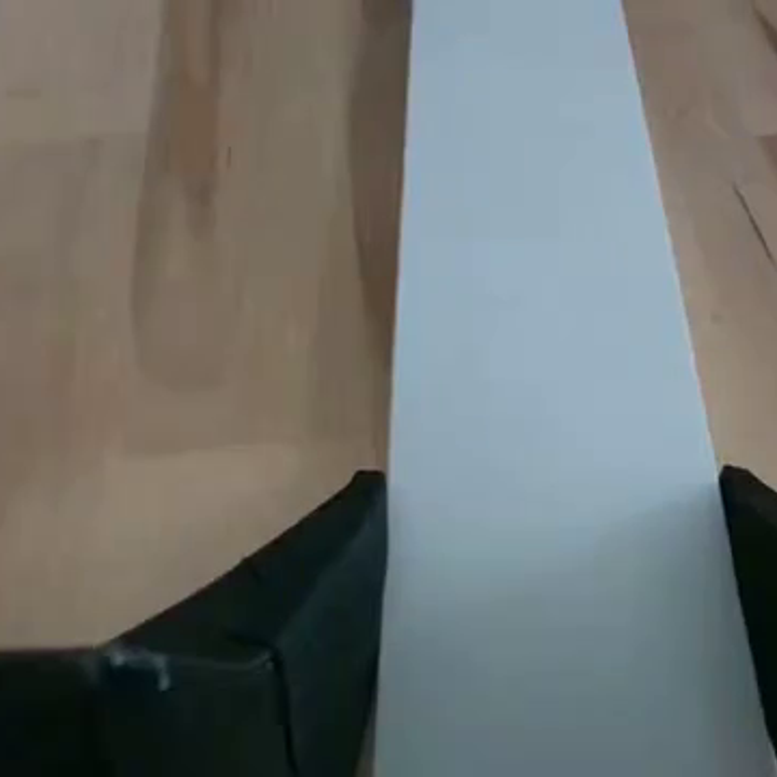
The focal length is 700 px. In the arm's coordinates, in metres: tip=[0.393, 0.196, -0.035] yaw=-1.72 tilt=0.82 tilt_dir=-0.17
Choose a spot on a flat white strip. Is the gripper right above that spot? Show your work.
Flat white strip: at (542, 432)
Going straight down, the gripper lands at: (559, 510)
Offset right in the picture ≈ -0.003 m
Offset up in the picture ≈ 0.008 m
Picture right, in the arm's axes = (cos(yaw), sin(yaw)) = (cos(-1.72), sin(-1.72)) = (-0.149, -0.989)
Picture up, in the arm's axes = (-sin(yaw), cos(yaw)) = (0.989, -0.149)
Move = offset right × picture right + offset up × picture up = -0.003 × (-0.149, -0.989) + 0.008 × (0.989, -0.149) = (0.008, 0.002) m
Target = tip + move = (0.393, 0.196) + (0.008, 0.002) = (0.401, 0.198) m
Distance to move = √(0.008² + 0.002²) = 0.008 m
Lined up (within 0.02 m)? 0.008 < 0.02, so yes
